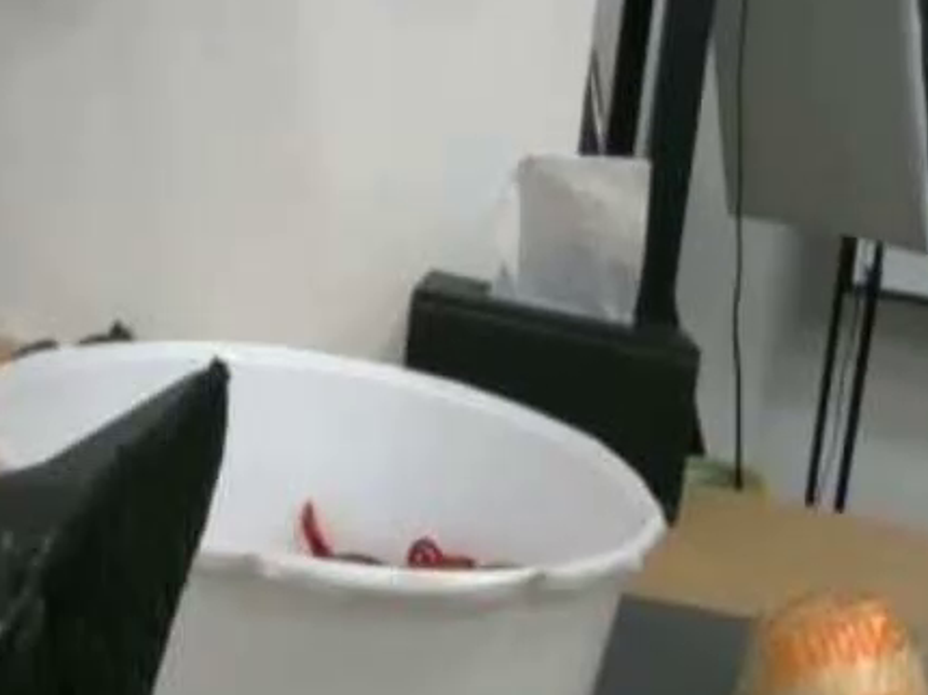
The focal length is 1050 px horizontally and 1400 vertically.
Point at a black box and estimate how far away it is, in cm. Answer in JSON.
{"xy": [613, 380], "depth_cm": 71.9}
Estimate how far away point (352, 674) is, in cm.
27.8
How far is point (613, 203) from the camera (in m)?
0.724
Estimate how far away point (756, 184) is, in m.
2.084
